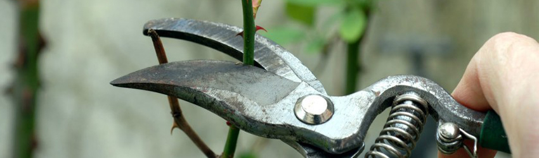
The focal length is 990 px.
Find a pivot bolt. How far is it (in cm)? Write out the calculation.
Position in the image: (313, 109)
Opposite edges: (293, 109), (333, 109)
Size in the image = 333 - 293 = 40 px
Real size ~ 1.3 cm
Depth = focal length * real size / size in the image = 990 * 1.3 / 40 = 32.2 cm
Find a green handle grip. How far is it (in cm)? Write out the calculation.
Position in the image: (494, 133)
Opposite edges: (487, 112), (499, 150)
Size in the image = sqrt((499 - 487)**2 + (150 - 112)**2) = 40 px
Real size ~ 1.3 cm
Depth = focal length * real size / size in the image = 990 * 1.3 / 40 = 32.2 cm
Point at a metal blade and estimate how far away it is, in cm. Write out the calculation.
Position in the image: (209, 81)
Opposite edges: (110, 82), (297, 86)
Size in the image = sqrt((297 - 110)**2 + (86 - 82)**2) = 187 px
Real size ~ 6.1 cm
Depth = focal length * real size / size in the image = 990 * 6.1 / 187 = 32.3 cm
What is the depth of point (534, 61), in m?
0.298
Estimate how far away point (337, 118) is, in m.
0.321
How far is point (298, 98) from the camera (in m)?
0.326
